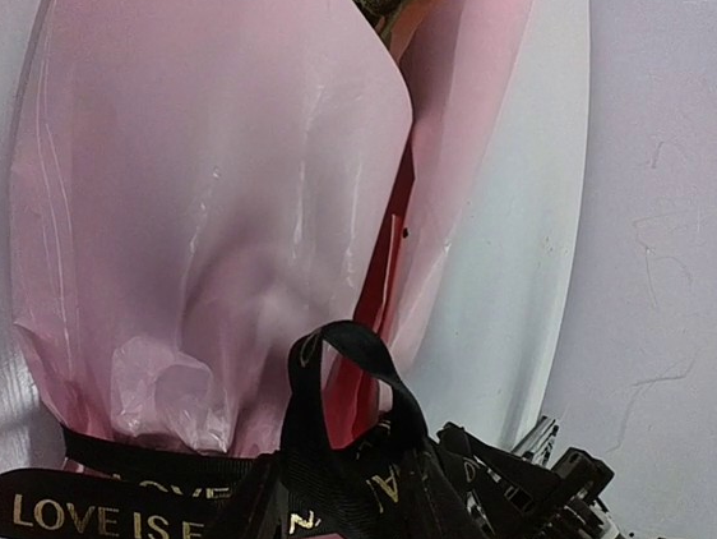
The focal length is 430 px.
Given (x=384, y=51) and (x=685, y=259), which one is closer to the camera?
(x=384, y=51)

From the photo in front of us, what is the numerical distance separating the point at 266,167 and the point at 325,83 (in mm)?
27

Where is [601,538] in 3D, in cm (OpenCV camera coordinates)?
(10.4, 11.6, 14.2)

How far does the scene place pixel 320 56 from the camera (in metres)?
0.101

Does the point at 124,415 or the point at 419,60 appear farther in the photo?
the point at 419,60

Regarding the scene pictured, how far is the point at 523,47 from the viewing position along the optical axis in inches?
13.56

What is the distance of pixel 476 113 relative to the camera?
13.4cm

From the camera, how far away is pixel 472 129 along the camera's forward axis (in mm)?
134

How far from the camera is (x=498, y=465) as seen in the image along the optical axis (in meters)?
0.234

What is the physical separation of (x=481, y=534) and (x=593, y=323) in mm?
639

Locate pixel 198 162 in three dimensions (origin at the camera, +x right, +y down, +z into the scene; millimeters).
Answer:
(-38, -25, 97)

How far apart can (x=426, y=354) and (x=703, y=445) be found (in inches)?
21.58

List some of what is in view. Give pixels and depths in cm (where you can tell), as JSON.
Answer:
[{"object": "upright ribbon", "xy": [336, 378]}, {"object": "paper", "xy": [208, 180], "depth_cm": 9.9}]

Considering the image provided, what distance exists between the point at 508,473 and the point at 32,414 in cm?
24.2

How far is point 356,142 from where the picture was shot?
0.384ft

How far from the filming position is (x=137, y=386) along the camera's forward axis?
0.101 metres

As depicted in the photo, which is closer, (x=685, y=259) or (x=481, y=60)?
(x=481, y=60)

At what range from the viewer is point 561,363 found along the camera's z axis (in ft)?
2.082
